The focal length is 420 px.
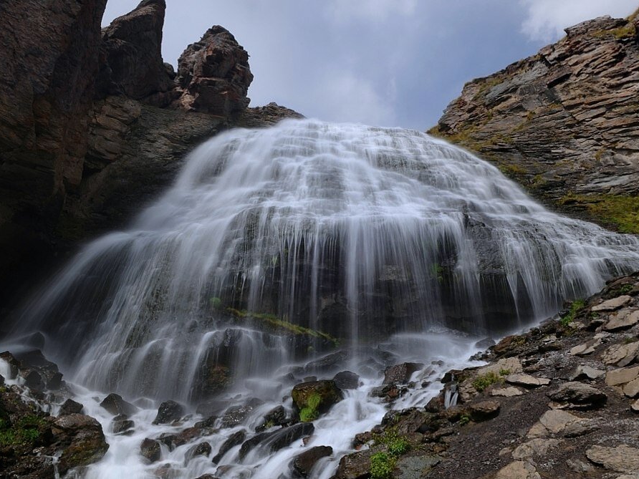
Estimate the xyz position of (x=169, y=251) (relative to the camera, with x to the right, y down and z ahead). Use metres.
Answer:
(-5.41, 0.44, 15.21)

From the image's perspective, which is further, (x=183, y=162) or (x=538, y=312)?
(x=183, y=162)

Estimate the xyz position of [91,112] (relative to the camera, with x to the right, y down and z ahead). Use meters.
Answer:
(-10.58, -5.92, 19.66)

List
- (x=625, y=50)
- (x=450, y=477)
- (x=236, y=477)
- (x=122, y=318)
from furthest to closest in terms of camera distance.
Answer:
(x=625, y=50)
(x=122, y=318)
(x=236, y=477)
(x=450, y=477)

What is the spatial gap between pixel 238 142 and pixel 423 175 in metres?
11.4

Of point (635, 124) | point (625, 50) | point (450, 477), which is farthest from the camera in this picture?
point (625, 50)

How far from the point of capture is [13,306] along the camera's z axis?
14.9 m

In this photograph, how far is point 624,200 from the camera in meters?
18.1

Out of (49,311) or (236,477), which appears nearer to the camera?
(236,477)

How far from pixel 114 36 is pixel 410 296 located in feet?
81.6

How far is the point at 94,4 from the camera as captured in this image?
16.4 m

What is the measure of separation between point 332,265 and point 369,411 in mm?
5725

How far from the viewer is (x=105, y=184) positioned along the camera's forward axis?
66.2 ft

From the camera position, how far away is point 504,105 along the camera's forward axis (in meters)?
30.9

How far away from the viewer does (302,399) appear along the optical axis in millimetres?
8817

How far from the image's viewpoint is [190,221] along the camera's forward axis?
718 inches

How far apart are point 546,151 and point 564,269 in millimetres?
13611

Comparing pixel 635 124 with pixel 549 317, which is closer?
pixel 549 317

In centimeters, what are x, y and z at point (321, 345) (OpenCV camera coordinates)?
(6, 302, 1188)

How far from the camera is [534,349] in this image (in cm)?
766

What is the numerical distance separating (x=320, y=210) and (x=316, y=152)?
9.26 m

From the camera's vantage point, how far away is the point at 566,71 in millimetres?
28131

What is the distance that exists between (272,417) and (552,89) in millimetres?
29457
